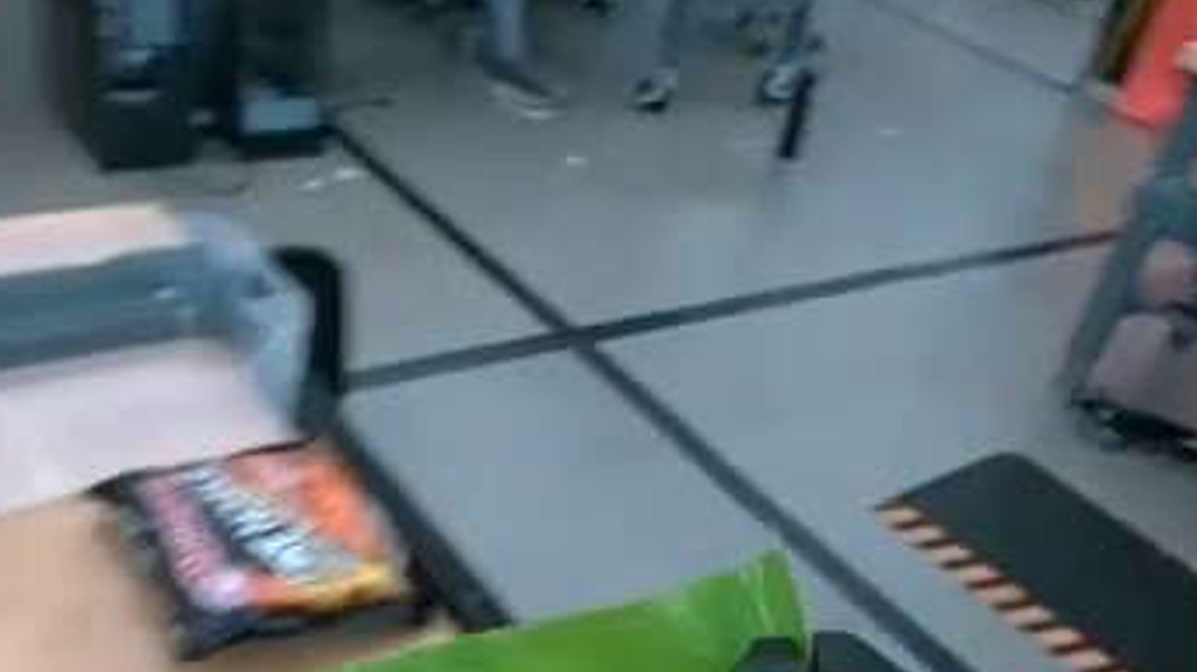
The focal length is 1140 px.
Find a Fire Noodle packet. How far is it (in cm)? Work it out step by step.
Location: (271, 551)
Opposite edges: (142, 571), (379, 509)
Size in pixels = √((379 − 142)² + (571 − 509)²) = 245 px
Actual size ≈ 11.1 cm
Distance = focal length × actual size ÷ size in pixels = 1140 × 11.1 ÷ 245 = 51.6 cm
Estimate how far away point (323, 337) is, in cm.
77.1
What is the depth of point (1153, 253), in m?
2.68
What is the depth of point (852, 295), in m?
2.97
